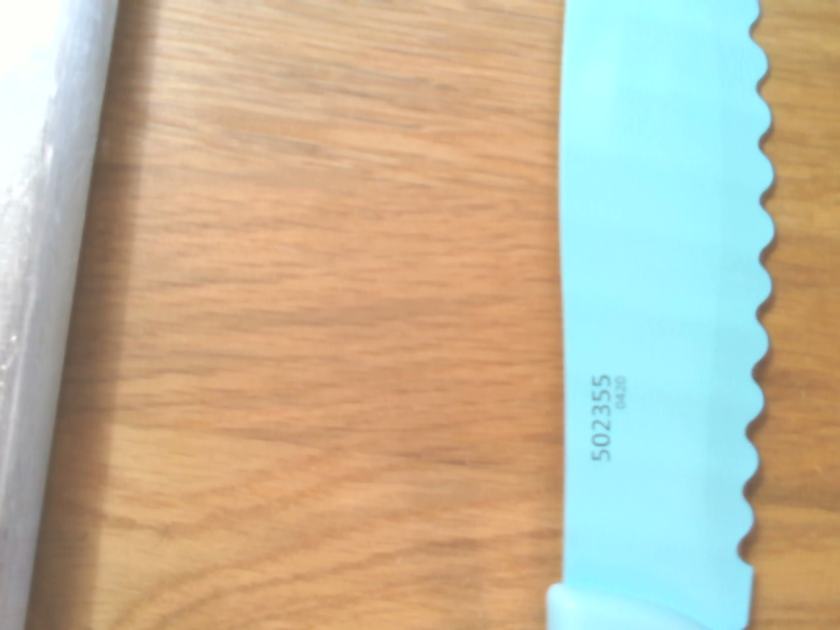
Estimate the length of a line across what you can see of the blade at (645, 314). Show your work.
Actual size ≈ 3.7 cm
Edge pixels: (563, 312), (756, 317)
Size in the image = √((756 - 563)² + (317 - 312)²) = 193 px
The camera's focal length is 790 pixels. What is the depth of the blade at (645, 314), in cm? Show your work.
Distance from the camera = focal length × actual size / size in the image = 790 × 3.7 / 193 = 15.1 cm
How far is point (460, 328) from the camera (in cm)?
15.3
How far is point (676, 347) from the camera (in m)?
0.152
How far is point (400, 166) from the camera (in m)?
0.153
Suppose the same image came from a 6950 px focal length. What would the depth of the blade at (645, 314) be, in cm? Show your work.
Distance from the camera = focal length × actual size / size in the image = 6950 × 3.7 / 193 = 133.2 cm
